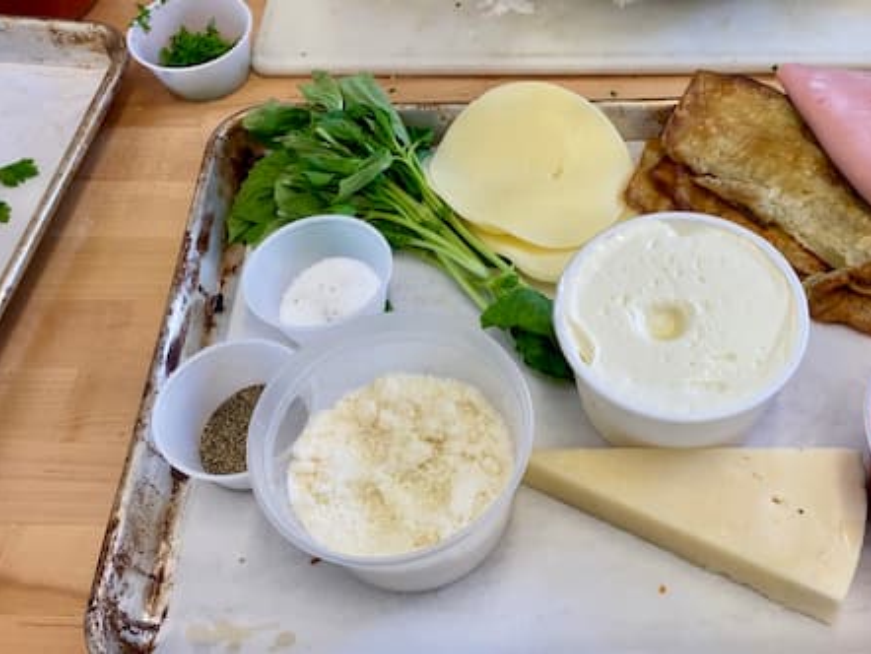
Q: Am I right that the plastic container of grated cheese at (357, 371) is wider than 50 mm? (yes/no)
A: Yes
Q: Identify the one closer to the camera: the wedge of hard cheese at (728, 511) or the fried eggplant slice at (808, 186).
A: The wedge of hard cheese
Q: What's the depth to the plastic container of grated cheese at (357, 371)?
A: About 534 mm
Q: Tell me how far it is between the plastic container of grated cheese at (357, 371) and the fried eggplant slice at (808, 186).
A: About 225 mm
Q: What size is the wedge of hard cheese at (728, 511) along its longest edge?
A: About 139 mm
